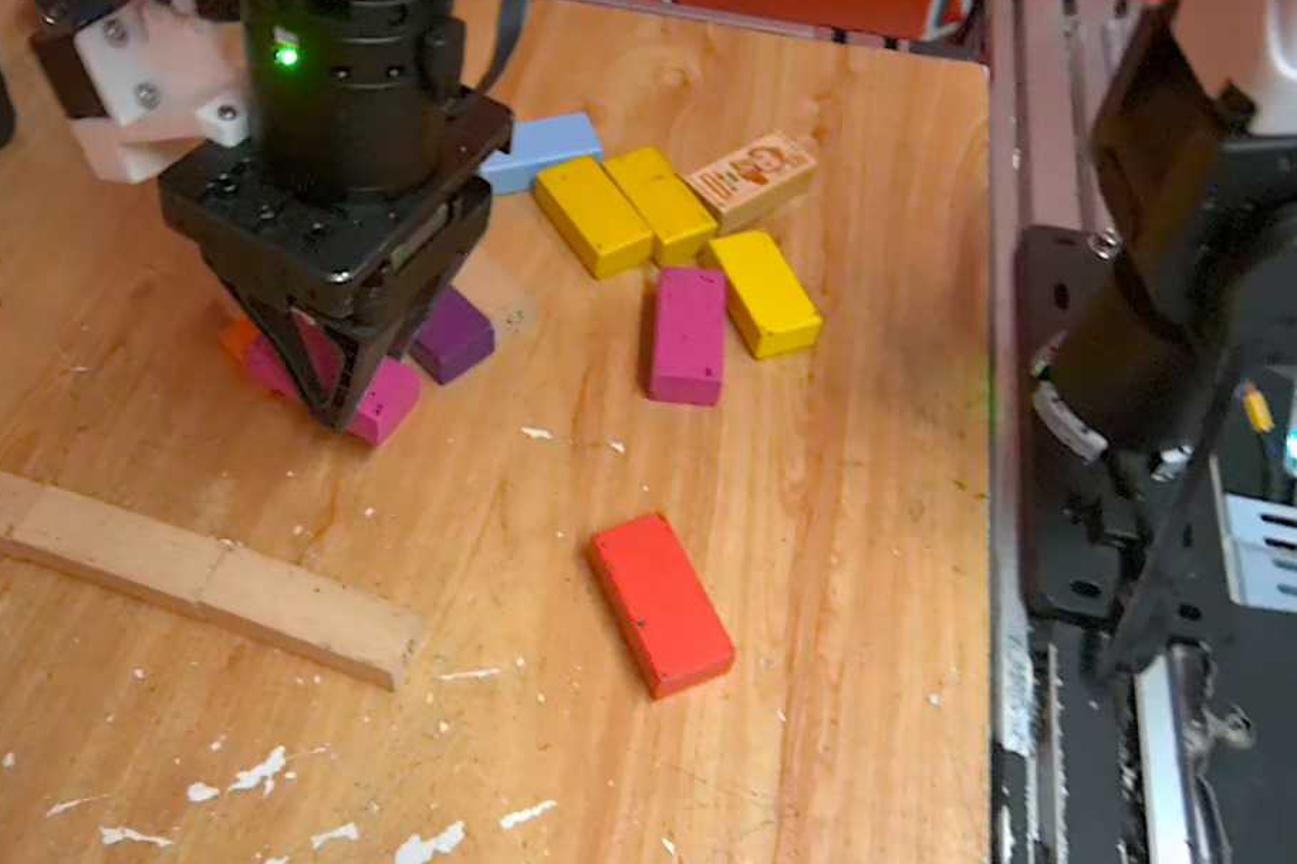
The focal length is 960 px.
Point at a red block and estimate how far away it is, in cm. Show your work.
Position in the image: (659, 601)
Endpoints: (623, 525), (699, 682)
Span in the image = sqrt((699 - 623)^2 + (682 - 525)^2) = 174 px
Physical span: about 6.1 cm
Depth = focal length * physical span / span in the image = 960 * 6.1 / 174 = 33.7 cm
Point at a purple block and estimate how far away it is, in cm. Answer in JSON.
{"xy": [688, 341], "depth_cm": 39.9}
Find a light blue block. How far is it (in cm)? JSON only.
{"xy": [546, 139], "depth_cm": 46.2}
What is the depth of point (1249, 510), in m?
0.380
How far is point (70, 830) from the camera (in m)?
0.308
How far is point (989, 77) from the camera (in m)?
0.518
